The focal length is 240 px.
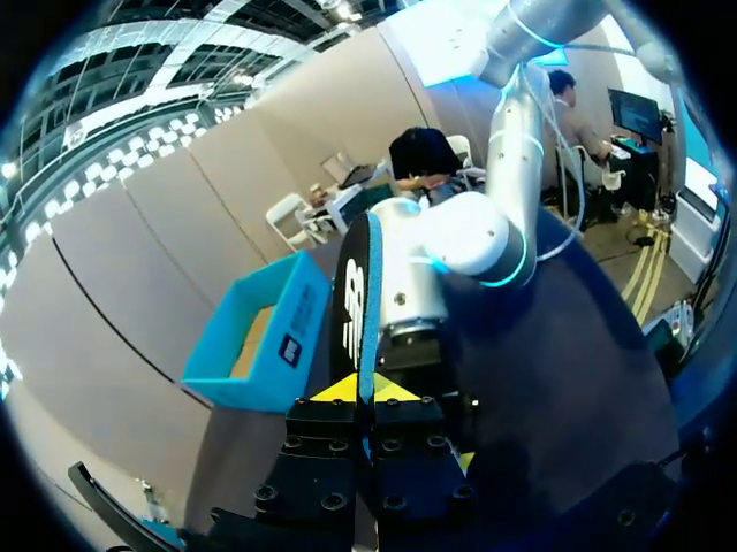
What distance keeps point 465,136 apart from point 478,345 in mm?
1752

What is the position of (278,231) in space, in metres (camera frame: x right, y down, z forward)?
(-0.893, -0.503, 2.315)

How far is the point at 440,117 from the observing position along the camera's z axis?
149.2 cm

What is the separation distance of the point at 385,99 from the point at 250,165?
140.4 cm

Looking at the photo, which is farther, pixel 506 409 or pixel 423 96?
pixel 423 96

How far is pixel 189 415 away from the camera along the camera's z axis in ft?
3.527

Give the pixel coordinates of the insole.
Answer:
(356, 288)

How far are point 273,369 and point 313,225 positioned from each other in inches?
59.29

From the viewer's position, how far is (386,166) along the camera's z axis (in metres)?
1.817

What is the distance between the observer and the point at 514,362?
1.016 feet

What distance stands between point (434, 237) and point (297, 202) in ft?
7.740

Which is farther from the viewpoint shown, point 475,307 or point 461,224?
point 475,307

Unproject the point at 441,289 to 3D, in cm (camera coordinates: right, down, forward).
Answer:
(9.5, 1.0, 30.1)

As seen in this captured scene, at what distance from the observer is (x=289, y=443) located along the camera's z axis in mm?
67

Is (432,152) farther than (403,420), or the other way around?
(432,152)

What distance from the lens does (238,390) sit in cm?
37.3

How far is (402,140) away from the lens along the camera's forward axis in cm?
123.1

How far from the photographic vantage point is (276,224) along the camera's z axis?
2.317 metres
